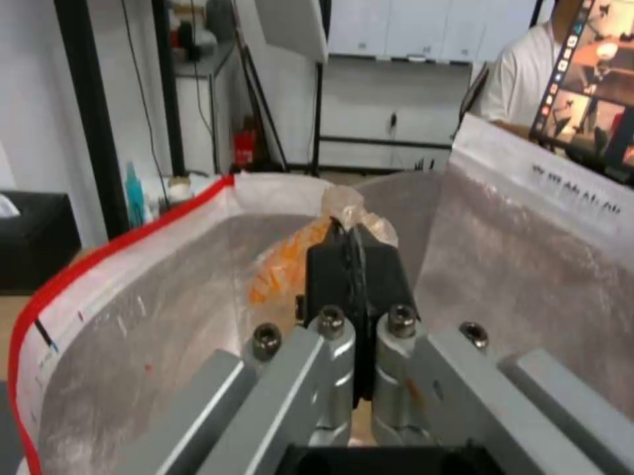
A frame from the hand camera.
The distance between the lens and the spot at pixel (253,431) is 6 centimetres.
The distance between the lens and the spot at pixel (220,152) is 191 centimetres.
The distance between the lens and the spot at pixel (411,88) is 274 centimetres.
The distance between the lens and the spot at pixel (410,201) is 31 centimetres.
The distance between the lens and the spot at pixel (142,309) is 23 centimetres.
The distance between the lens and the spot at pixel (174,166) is 130 centimetres.
